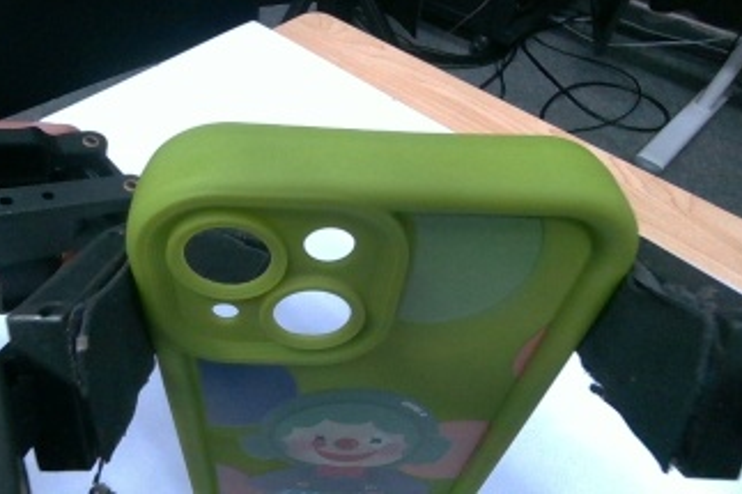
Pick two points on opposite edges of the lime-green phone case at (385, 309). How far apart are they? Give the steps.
Actual size ≈ 7.0 cm
Endpoints: (145, 309), (598, 309)
Size in the image = 598 − 145 = 453 px
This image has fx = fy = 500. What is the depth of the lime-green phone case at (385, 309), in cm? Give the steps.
Distance from the camera = focal length × actual size ÷ size in the image = 500 × 7.0 ÷ 453 = 7.7 cm
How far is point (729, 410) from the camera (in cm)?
6.4
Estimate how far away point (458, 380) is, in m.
0.091
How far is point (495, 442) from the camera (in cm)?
10.4
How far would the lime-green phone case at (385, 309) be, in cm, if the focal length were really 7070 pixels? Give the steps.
Distance from the camera = focal length × actual size ÷ size in the image = 7070 × 7.0 ÷ 453 = 109.2 cm
